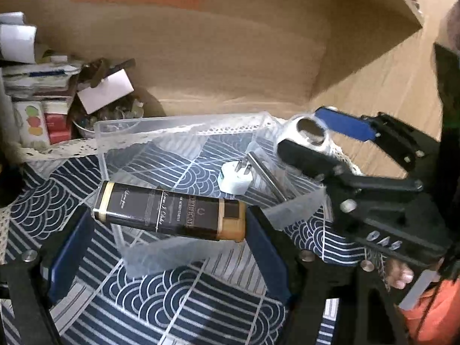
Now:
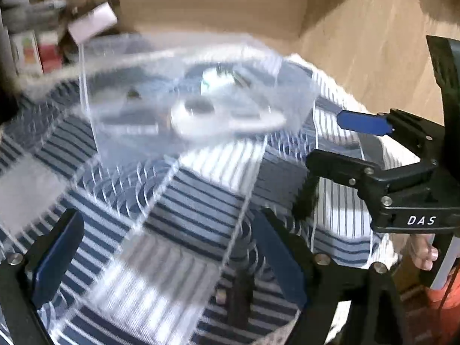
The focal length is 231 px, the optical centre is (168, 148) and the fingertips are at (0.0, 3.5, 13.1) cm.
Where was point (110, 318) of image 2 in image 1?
out of view
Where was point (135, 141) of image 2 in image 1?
[157, 246]
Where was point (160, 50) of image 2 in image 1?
[176, 125]
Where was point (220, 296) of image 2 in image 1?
out of view
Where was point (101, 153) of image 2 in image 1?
[125, 261]
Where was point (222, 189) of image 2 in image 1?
[241, 291]
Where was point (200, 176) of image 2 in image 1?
[221, 280]
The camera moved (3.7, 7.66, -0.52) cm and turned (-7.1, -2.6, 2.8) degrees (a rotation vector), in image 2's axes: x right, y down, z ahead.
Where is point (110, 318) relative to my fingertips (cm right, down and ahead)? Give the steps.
In image 1: out of view, so can't triangulate
Depth ≈ 11.8 cm
Right of the camera ≈ -3.8 cm
Down from the camera ≈ 11.2 cm
From the fingertips = (right, down, depth) − fingertips = (-3.8, 11.2, 11.8) − (0.0, 3.5, 13.1) = (-3.8, 7.7, -1.3) cm
Between the fingers? no
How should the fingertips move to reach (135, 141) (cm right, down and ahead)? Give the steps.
In image 1: (157, 246)
Lens distortion: too large to triangulate
Depth ≈ 19.5 cm
Right of the camera = (x − centre x) × depth / focal length = (135 − 168) × 19.5 / 231 = -2.8 cm
Down from the camera = (y − centre y) × depth / focal length = (141 − 148) × 19.5 / 231 = -0.6 cm
From the fingertips = (right, down, depth) − fingertips = (-2.8, -0.6, 19.5) − (0.0, 3.5, 13.1) = (-2.8, -4.1, 6.4) cm
Between the fingers? no
